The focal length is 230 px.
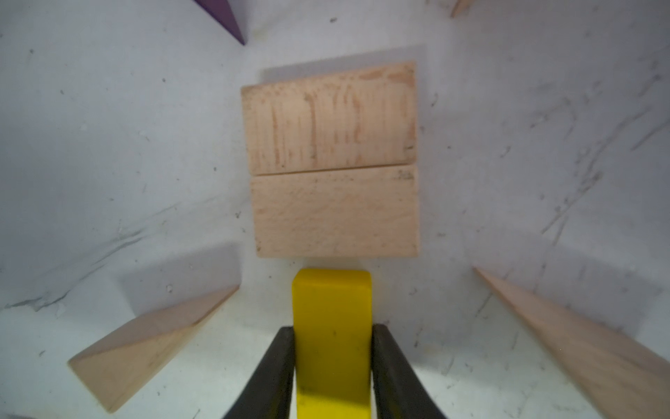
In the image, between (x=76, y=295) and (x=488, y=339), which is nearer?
(x=488, y=339)

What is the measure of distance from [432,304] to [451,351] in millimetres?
20

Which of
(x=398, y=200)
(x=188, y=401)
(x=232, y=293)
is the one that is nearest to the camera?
(x=398, y=200)

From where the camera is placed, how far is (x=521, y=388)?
9.4 cm

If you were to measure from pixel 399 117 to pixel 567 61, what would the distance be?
0.197ft

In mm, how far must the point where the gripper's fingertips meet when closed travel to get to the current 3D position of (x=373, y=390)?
26

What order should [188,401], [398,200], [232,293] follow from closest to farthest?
[398,200], [232,293], [188,401]

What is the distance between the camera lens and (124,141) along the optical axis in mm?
112

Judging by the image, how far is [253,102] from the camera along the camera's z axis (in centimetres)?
8.5

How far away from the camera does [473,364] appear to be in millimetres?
96

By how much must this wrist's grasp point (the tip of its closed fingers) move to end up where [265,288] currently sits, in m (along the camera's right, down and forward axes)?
(-0.031, -0.015, 0.014)

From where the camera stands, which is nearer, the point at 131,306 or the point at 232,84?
the point at 232,84

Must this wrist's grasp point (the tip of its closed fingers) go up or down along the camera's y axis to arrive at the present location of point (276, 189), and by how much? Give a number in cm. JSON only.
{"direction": "up", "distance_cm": 5.6}

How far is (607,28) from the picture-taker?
7.5 cm

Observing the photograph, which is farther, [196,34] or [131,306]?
[131,306]

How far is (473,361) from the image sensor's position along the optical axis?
96mm

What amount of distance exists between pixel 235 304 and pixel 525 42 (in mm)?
151

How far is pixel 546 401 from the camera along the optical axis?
0.09m

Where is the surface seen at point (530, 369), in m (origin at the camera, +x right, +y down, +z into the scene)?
(0.078, 0.060, 0.092)

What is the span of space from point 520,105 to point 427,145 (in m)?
0.03

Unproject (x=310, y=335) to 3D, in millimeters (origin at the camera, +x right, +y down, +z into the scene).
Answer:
(-8, 45, 88)

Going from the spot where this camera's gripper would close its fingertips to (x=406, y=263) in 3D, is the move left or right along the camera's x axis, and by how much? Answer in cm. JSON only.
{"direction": "right", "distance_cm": 3.0}

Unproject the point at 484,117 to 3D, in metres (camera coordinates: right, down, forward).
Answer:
(0.055, -0.030, 0.085)

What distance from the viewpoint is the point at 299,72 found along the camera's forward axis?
3.69 inches

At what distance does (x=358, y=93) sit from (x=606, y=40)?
0.267 feet

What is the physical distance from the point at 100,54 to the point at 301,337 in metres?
0.15

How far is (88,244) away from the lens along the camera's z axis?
124 mm
